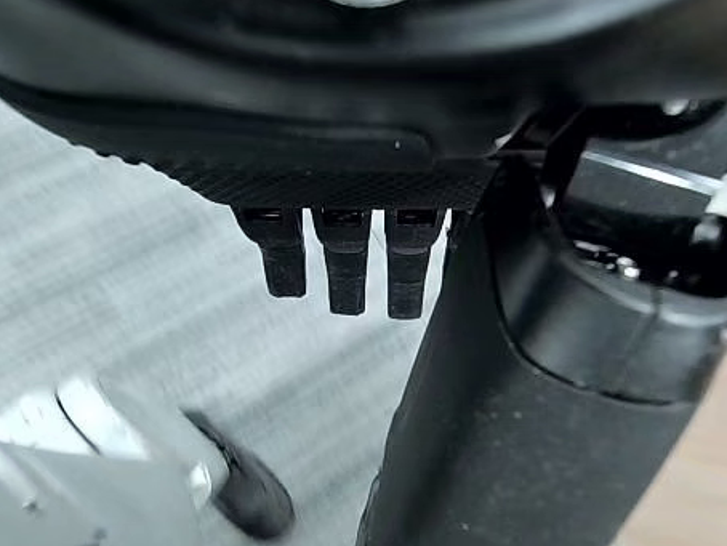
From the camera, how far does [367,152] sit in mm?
62

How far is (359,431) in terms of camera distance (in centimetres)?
56.3

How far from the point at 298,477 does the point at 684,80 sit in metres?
0.564

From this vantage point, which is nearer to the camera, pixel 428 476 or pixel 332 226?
pixel 428 476

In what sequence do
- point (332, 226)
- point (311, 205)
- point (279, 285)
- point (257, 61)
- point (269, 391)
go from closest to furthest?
point (257, 61) → point (311, 205) → point (332, 226) → point (279, 285) → point (269, 391)

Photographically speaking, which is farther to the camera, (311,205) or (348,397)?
(348,397)

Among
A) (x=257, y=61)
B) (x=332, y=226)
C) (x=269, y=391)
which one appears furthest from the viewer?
(x=269, y=391)

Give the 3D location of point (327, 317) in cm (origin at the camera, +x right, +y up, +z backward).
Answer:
(-4.4, -5.5, -59.1)

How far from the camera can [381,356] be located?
58.9cm

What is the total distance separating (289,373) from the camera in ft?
1.866

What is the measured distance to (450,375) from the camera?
0.209 ft

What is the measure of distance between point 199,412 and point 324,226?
47.8cm

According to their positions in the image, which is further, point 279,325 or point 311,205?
point 279,325

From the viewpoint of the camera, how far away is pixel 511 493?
0.064 metres

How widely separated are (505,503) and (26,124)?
0.698 meters

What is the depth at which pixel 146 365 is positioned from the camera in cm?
54.9

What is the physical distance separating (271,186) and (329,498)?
1.734 ft

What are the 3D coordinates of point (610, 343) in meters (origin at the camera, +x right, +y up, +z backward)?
(0.027, -0.008, -0.052)

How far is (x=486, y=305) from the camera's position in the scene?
58mm

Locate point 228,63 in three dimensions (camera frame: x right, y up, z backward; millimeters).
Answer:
(-14, 22, -52)

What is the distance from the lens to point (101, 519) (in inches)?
9.23

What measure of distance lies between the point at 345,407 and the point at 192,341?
0.625 feet

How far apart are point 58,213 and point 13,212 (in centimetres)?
4.5
